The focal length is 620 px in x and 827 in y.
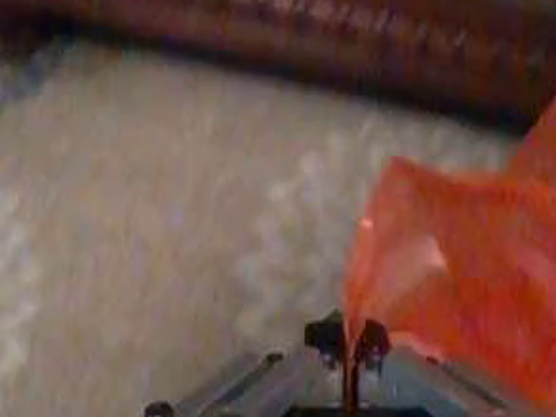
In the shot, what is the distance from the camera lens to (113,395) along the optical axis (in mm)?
494

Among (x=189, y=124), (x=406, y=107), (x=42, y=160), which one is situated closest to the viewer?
(x=42, y=160)

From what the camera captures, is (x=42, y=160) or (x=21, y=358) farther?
(x=42, y=160)

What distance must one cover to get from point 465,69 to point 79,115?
40.8 centimetres

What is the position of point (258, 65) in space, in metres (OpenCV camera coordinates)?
(-0.024, -0.132, 0.759)

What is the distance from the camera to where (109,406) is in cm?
48.9

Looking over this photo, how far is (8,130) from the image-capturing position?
638 millimetres

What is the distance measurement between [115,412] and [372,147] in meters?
0.360

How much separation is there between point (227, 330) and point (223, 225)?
0.093 meters

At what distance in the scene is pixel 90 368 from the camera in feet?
1.653

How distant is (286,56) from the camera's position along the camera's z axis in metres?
0.636

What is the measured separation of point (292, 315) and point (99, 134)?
10.01 inches

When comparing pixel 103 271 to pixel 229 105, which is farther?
pixel 229 105

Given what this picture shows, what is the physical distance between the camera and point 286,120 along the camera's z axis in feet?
2.333

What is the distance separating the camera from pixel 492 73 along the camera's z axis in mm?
624

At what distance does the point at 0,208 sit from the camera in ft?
1.907

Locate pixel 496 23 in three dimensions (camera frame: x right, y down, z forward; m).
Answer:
(0.220, -0.140, 0.606)

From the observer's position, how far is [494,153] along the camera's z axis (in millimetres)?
735

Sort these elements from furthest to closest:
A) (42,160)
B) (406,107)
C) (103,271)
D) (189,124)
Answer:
(406,107), (189,124), (42,160), (103,271)

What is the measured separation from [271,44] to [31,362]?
0.311 metres

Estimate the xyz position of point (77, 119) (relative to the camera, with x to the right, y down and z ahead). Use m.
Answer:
(-0.211, -0.072, 0.663)

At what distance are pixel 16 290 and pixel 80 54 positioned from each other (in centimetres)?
26.6

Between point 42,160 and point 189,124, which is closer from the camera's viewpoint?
point 42,160
